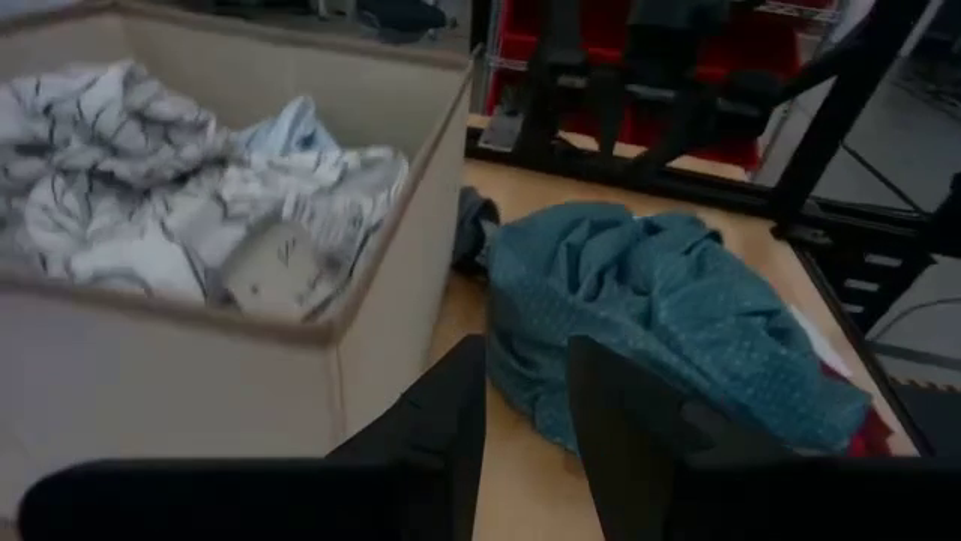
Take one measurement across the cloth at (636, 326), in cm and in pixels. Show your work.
Physical size ≈ 21.9 cm
Endpoints: (488, 326), (799, 328)
Size in the image = sqrt((799 - 488)^2 + (328 - 326)^2) = 311 px
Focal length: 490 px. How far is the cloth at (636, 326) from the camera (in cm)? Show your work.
Distance = focal length * physical size / size in the image = 490 * 21.9 / 311 = 34.5 cm
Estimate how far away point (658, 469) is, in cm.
6.4
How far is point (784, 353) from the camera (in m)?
0.303
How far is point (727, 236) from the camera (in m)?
0.625
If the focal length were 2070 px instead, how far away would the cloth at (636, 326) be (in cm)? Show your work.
Distance = focal length * physical size / size in the image = 2070 * 21.9 / 311 = 145.8 cm
